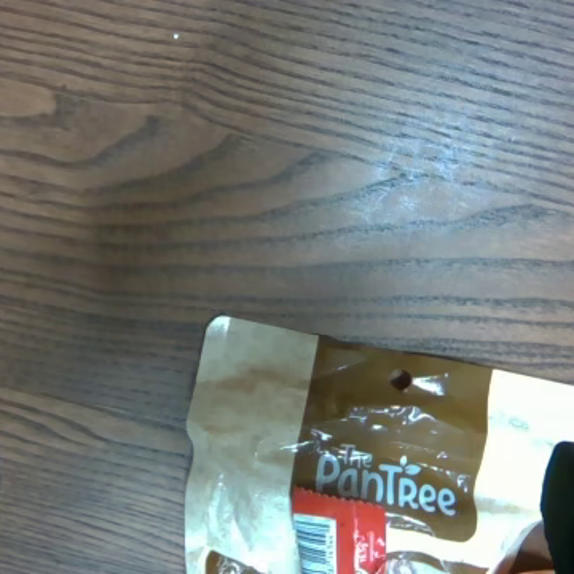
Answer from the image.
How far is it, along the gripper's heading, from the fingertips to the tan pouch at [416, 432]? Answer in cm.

8.0

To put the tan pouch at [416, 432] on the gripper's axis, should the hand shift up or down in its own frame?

down

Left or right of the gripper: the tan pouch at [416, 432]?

right

